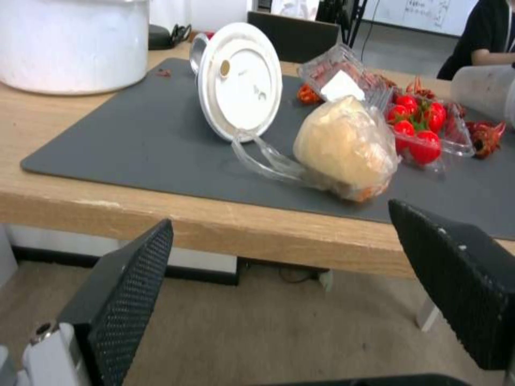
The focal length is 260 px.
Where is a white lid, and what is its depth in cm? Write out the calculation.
Location: (240, 79)
Edge pixels: (198, 88), (280, 73)
Apparent size = √((280 − 198)² + (88 − 73)²) = 83 px
Physical size ≈ 8.7 cm
Depth = focal length × physical size / apparent size = 260 × 8.7 / 83 = 27.3 cm
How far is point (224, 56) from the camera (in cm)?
24.7
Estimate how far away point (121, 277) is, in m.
0.08
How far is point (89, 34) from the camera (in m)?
0.30
